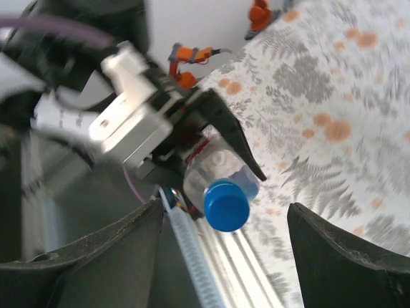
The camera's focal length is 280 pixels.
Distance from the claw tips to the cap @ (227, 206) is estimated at 35mm.
